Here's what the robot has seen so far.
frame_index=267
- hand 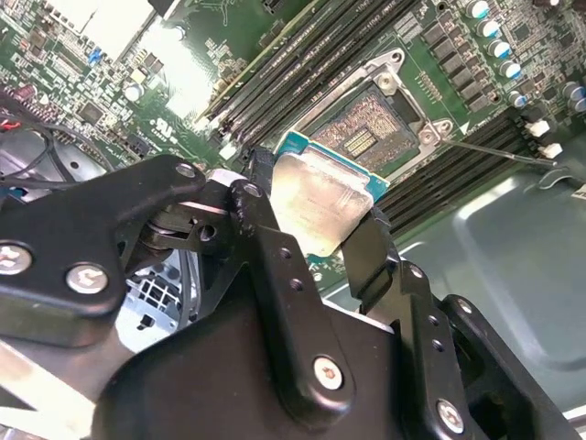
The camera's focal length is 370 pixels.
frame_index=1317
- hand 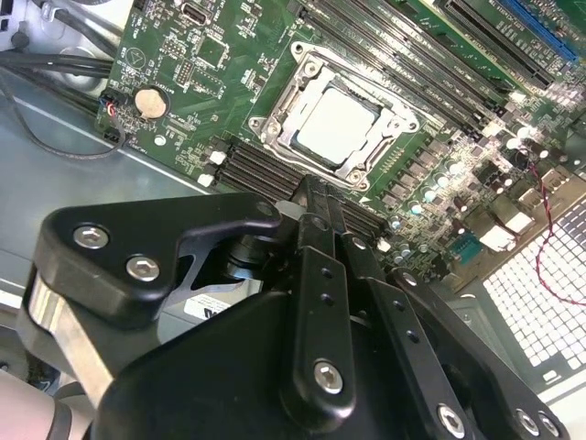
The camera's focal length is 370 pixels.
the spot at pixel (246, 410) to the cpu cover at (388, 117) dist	22 cm.
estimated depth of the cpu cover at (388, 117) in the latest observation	24 cm.
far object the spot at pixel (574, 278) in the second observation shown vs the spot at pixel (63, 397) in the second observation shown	The spot at pixel (63, 397) in the second observation shown.
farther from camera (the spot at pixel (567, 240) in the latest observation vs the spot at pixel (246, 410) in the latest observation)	The spot at pixel (567, 240) in the latest observation.
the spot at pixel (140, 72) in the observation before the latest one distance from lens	21 cm.
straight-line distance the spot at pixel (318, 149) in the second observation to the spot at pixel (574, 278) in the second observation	18 cm.
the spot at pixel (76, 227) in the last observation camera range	7 cm.
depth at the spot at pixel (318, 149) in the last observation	25 cm.
